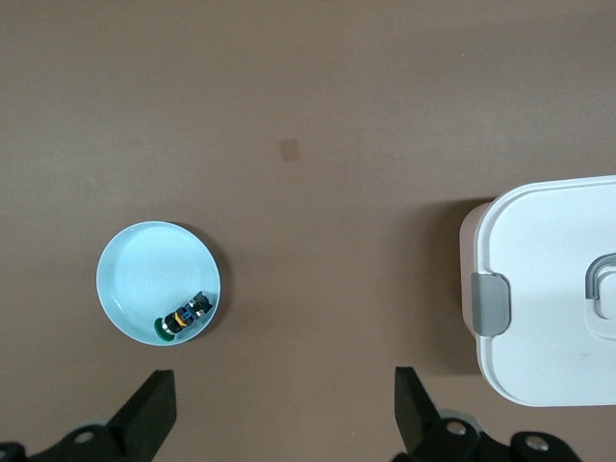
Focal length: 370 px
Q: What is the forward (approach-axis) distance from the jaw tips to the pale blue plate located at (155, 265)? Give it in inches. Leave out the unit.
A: 15
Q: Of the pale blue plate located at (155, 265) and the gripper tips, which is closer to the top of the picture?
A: the pale blue plate located at (155, 265)
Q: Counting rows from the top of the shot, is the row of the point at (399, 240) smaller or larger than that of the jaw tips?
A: smaller
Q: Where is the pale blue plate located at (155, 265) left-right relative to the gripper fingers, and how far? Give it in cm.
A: left: 22
